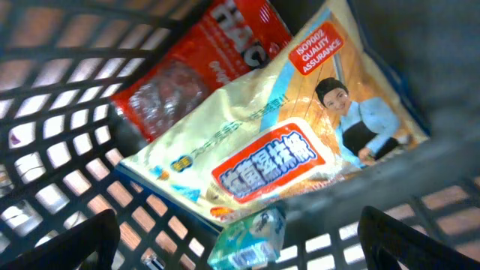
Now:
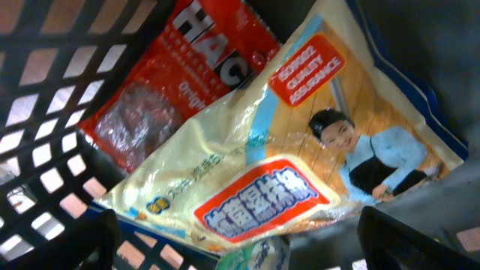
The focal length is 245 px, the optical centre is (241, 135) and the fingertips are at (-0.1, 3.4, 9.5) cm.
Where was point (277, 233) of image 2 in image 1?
[280, 193]
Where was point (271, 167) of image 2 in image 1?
[281, 132]
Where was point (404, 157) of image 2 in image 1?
[384, 124]
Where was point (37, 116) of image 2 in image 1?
[89, 80]
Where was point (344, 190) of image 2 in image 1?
[337, 151]
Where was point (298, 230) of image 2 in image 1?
[297, 191]
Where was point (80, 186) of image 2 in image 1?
[104, 153]
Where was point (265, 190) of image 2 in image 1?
[273, 153]
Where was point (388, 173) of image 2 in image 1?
[371, 137]
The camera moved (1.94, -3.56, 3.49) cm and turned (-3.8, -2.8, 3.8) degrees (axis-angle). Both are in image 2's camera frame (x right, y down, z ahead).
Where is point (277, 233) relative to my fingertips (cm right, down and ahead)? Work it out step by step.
In image 1: (280, 193)
Lens distortion: small
With the camera's turn undone = (280, 193) rotated by (3.8, 2.8, -3.8) degrees = (295, 173)
Disparity in y = 173 - 233 = -60 px
Pixels from centre = 173 - 135 = 38 px
Depth = (focal length * move down - pixels from centre * move ahead) / disparity = (245 * (-3.56) - 38 * 3.49) / (-60) = (-872.2 - 132.62) / (-60) = -1004.82 / (-60) = 16.7 cm
Right of the camera = (x - centre x) * depth / focal length = (277 - 241) * 16.7 / 245 = 2.5 cm
Down from the camera = (y - centre y) * depth / focal length = (233 - 135) * 16.7 / 245 = 6.7 cm
Offset = (right, down, depth) - fingertips = (2.5, 6.7, 16.7) - (-0.1, 3.4, 9.5) = (2.6, 3.3, 7.2) cm
If I closed now, would that point be between the fingertips? no
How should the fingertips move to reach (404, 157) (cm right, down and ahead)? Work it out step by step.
In image 1: (384, 124)
Lens distortion: small
With the camera's turn undone = (384, 124) rotated by (3.8, 2.8, -3.8) degrees = (400, 97)
Disparity in y = 97 - 157 = -60 px
Pixels from centre = 97 - 135 = -38 px
Depth = (focal length * move down - pixels from centre * move ahead) / disparity = (245 * (-3.56) - (-38) * 3.49) / (-60) = (-872.2 - (-132.62)) / (-60) = -739.58 / (-60) = 12.3 cm
Right of the camera = (x - centre x) * depth / focal length = (404 - 241) * 12.3 / 245 = 8.2 cm
Down from the camera = (y - centre y) * depth / focal length = (157 - 135) * 12.3 / 245 = 1.1 cm
Offset = (right, down, depth) - fingertips = (8.2, 1.1, 12.3) - (-0.1, 3.4, 9.5) = (8.3, -2.3, 2.8) cm
If I closed now, would that point be between the fingertips? no
